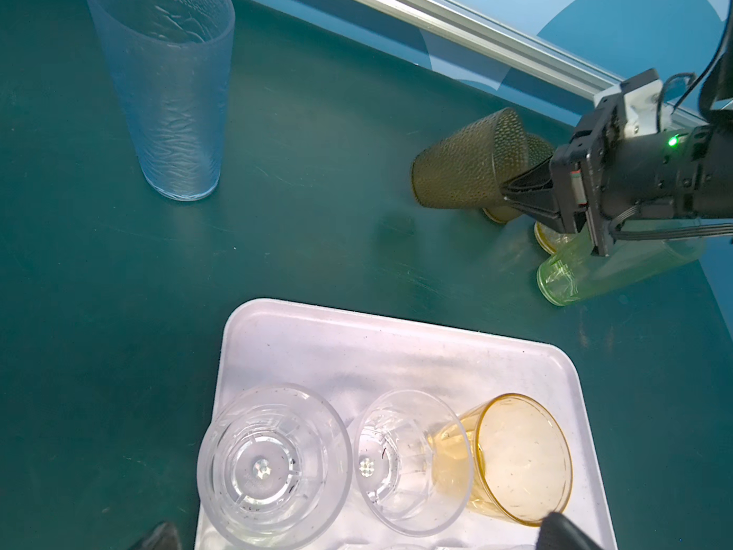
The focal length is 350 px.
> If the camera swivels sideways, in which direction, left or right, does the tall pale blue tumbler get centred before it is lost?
Left.
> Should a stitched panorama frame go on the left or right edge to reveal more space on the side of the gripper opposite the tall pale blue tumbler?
Right.
